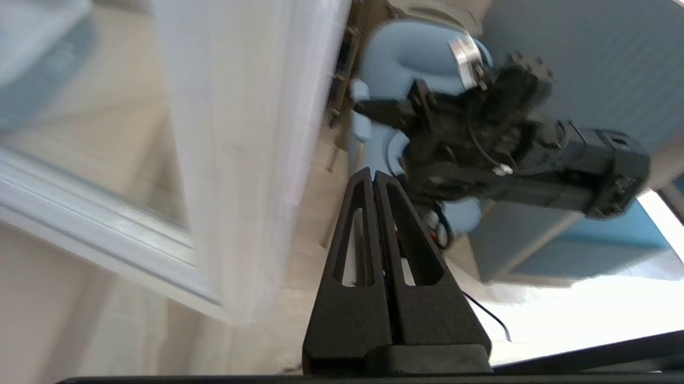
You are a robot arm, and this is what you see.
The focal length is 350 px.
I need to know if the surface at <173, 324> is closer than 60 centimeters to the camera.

no

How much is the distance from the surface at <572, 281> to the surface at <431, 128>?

163.2 centimeters

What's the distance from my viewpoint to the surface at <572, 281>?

159.8 centimeters

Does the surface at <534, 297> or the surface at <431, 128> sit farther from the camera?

the surface at <534, 297>

